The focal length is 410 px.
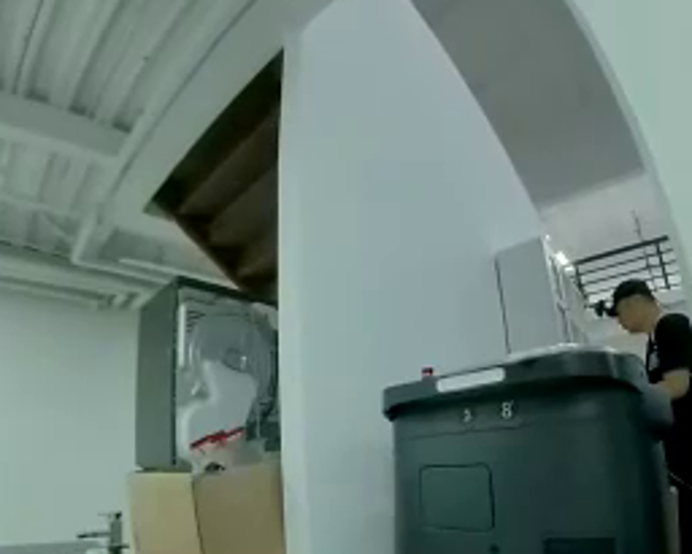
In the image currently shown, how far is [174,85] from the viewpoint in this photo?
5.371ft

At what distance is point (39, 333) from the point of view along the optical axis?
269.4cm

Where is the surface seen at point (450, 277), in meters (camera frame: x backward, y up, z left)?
(-1.669, 0.008, -0.425)

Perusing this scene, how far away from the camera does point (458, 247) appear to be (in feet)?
6.019

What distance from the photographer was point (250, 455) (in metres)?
1.245

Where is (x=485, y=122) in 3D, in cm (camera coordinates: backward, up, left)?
(-299.2, 117.2, -100.8)

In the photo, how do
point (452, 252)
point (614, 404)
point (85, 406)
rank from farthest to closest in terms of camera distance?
point (85, 406), point (452, 252), point (614, 404)

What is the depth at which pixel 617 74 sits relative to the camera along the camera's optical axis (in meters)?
0.383

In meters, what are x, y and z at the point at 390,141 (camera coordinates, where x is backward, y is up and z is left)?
(-1.669, 0.547, -0.175)

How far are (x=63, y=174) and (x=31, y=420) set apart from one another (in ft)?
5.567

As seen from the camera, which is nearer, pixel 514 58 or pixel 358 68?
pixel 358 68

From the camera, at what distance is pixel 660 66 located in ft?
1.149

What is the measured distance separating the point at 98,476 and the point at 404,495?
2.859 metres

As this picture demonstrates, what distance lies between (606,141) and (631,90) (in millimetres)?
5925

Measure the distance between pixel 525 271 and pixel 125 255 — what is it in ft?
8.516

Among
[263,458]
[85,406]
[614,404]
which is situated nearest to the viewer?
[614,404]

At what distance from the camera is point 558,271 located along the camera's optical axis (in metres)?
2.113

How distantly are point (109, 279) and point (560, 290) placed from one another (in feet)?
9.736

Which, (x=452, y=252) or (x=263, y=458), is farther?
(x=452, y=252)

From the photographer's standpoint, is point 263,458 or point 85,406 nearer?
point 263,458

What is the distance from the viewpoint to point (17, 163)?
82.05 inches

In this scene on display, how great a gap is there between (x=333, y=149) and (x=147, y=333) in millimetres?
1257

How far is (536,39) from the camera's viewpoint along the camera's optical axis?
4021 mm
